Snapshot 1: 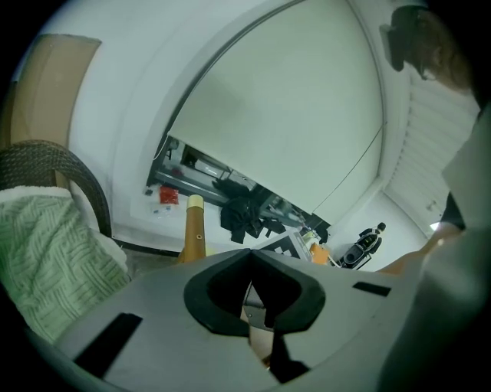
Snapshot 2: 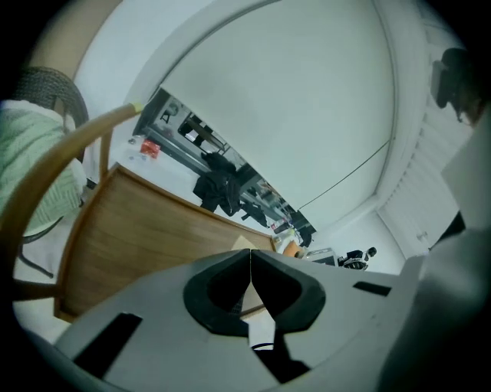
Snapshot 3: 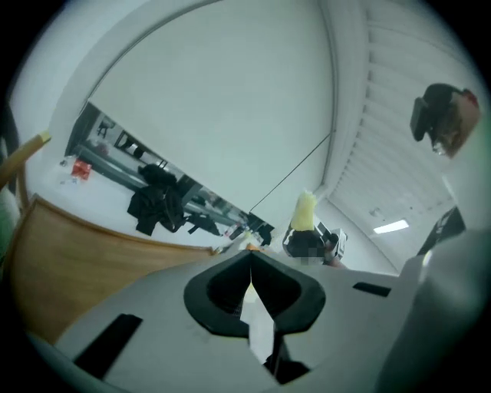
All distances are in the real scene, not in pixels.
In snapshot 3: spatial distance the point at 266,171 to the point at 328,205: 124.4 inches
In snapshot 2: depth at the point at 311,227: 91.4 inches
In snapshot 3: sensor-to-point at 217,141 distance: 28.3 inches
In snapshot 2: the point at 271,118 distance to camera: 24.4 inches
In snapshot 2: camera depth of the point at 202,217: 12.5 inches
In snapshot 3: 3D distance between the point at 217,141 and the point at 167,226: 27.0 inches
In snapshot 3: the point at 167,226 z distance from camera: 27.9 inches
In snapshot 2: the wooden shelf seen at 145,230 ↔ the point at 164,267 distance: 3.2 inches
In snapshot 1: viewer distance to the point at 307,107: 22.8 inches
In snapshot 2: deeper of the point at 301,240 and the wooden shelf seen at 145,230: the point at 301,240
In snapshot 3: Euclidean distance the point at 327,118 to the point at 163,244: 78.4 inches
